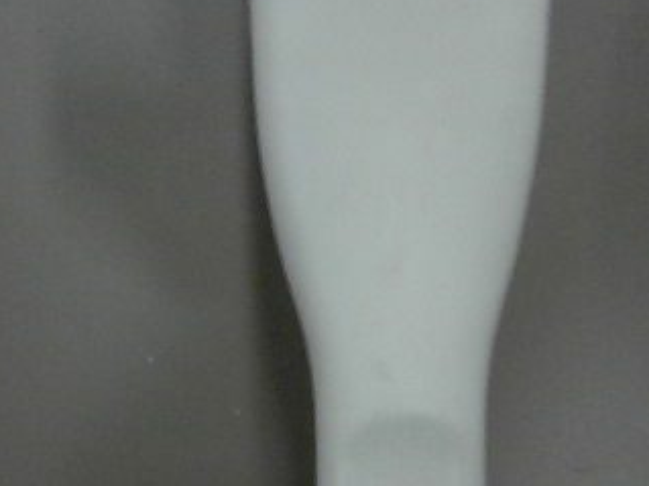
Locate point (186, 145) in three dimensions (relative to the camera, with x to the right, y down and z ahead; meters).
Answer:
(-0.034, -0.024, 0.230)

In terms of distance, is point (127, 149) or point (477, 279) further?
point (127, 149)

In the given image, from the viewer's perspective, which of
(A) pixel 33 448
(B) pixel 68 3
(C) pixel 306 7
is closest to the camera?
(C) pixel 306 7

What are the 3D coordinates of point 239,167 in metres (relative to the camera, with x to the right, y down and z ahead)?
(-0.021, -0.019, 0.230)

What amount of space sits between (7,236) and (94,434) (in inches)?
2.20

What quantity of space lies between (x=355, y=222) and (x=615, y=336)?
12.1 cm

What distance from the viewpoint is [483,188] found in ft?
0.461

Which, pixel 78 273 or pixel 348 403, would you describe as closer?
pixel 348 403

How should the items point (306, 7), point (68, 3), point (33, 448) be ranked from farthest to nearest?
point (33, 448)
point (68, 3)
point (306, 7)

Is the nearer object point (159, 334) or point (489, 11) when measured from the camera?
point (489, 11)

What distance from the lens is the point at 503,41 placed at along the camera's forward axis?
13.7 cm

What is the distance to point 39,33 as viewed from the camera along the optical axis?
0.225 metres

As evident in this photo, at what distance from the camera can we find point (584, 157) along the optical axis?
0.746 feet

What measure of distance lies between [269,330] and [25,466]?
0.074 meters

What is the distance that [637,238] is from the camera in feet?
0.760

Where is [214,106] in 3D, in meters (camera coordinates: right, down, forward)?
(-0.027, -0.033, 0.227)

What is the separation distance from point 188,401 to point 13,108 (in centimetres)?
8.6

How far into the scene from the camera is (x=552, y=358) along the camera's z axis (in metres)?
0.239

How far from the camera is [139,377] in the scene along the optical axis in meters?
0.244

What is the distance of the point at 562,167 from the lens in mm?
228

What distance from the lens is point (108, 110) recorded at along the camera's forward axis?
228mm

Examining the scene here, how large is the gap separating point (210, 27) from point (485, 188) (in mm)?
107
